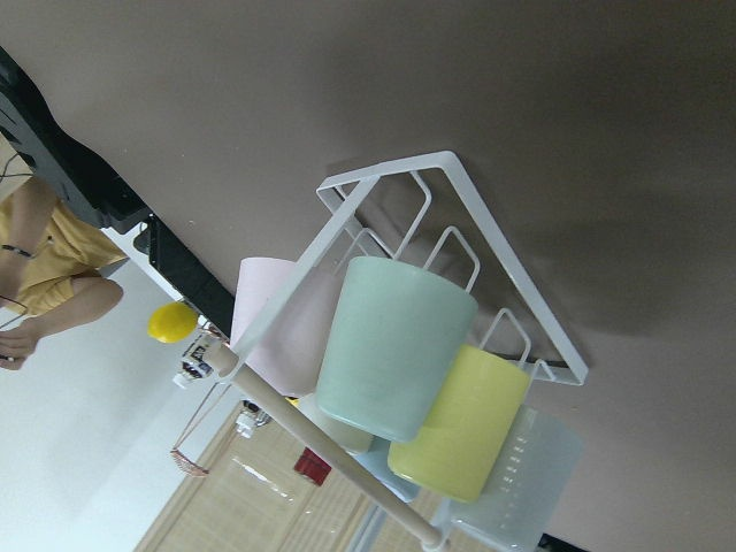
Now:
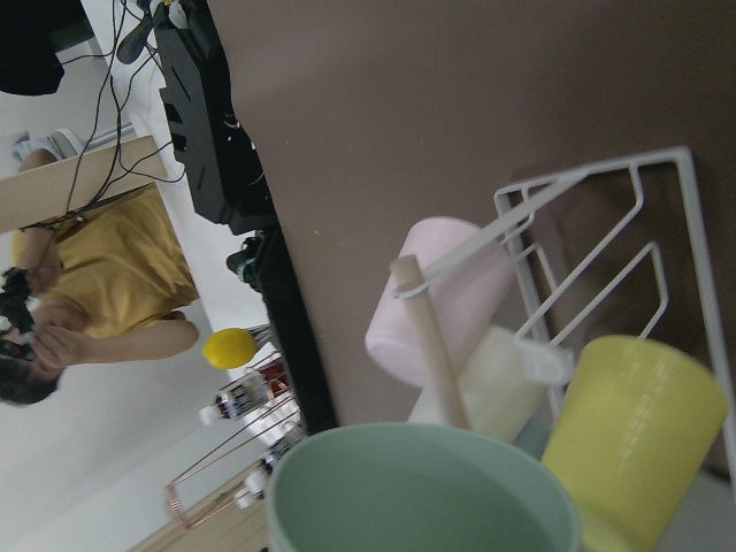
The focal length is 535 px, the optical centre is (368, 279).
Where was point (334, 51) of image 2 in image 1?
[123, 69]
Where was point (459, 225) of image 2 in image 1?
[273, 264]
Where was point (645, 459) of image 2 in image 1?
[451, 446]
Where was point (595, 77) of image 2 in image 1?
[354, 90]
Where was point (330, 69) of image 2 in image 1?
[129, 86]
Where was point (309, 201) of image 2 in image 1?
[173, 198]
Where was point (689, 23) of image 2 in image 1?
[408, 43]
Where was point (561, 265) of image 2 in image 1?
[394, 234]
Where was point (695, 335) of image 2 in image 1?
[510, 283]
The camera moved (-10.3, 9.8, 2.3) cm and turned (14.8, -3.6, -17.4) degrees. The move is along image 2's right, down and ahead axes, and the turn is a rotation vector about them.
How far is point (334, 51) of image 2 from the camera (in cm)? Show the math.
Match in image 1: (123, 69)
Lens distortion: small
Corrected for the turn = (123, 69) rotated by (-14.8, 3.6, 17.4) degrees = (225, 166)
Shift in y = 166 - 51 = 115 px
Pixels from centre = 166 - 279 = -113 px
Depth = (focal length * move down - pixels from centre * move ahead) / shift = (535 * 9.8 - (-113) * 2.3) / 115 = (5243 - (-259.9)) / 115 = 5502.9 / 115 = 47.9 cm
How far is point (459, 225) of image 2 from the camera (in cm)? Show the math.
Match in image 1: (273, 264)
Lens distortion: small
Corrected for the turn = (273, 264) rotated by (-14.8, 3.6, 17.4) degrees = (293, 378)
Shift in x = 293 - 459 = -166 px
Pixels from centre = 293 - 368 = -75 px
Depth = (focal length * move right - pixels from centre * move ahead) / shift = (535 * (-10.3) - (-75) * 2.3) / (-166) = (-5510.5 - (-172.5)) / (-166) = -5338 / (-166) = 32.2 cm
